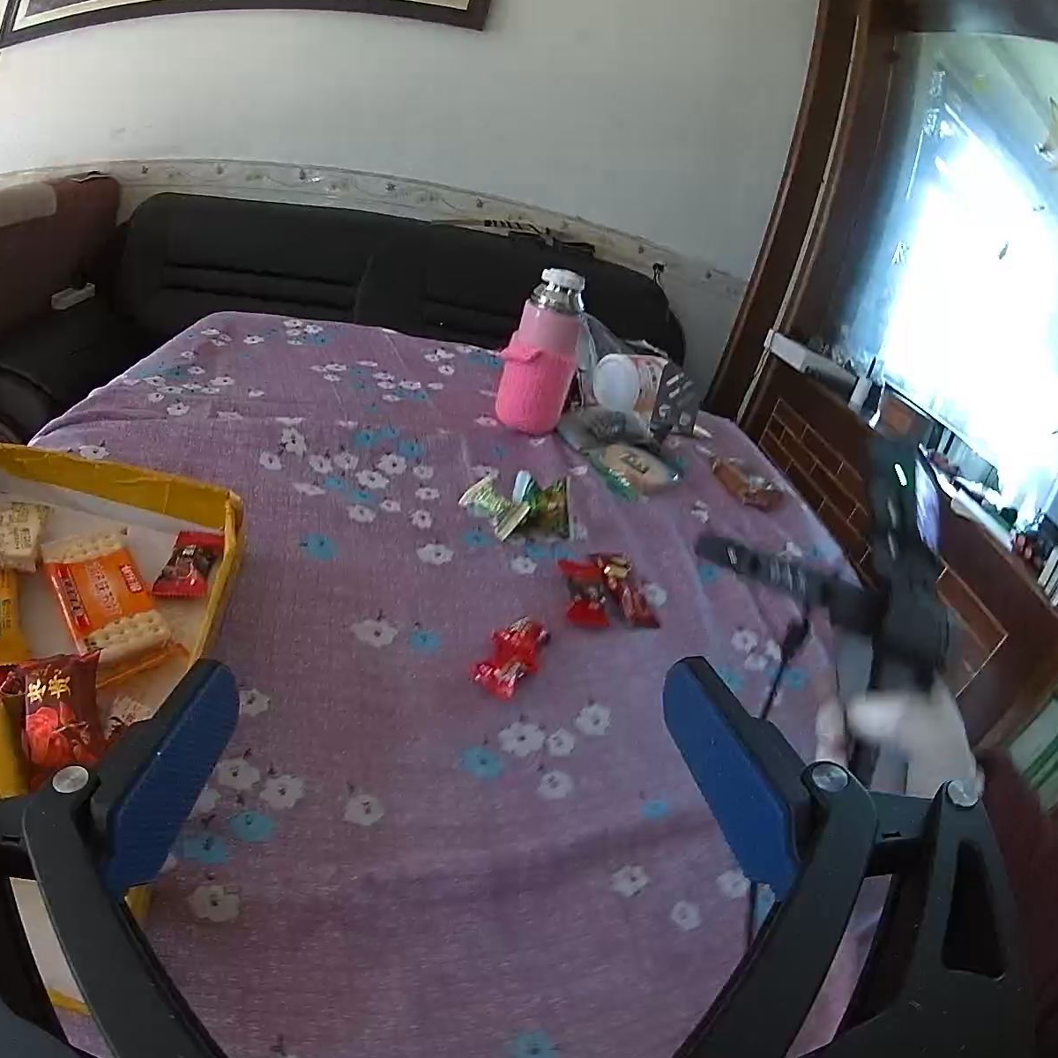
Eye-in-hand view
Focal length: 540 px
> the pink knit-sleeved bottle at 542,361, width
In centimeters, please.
Around 7.6 centimeters
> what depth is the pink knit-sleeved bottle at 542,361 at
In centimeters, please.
Around 57.3 centimeters
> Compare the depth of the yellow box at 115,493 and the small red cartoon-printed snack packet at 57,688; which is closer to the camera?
The small red cartoon-printed snack packet
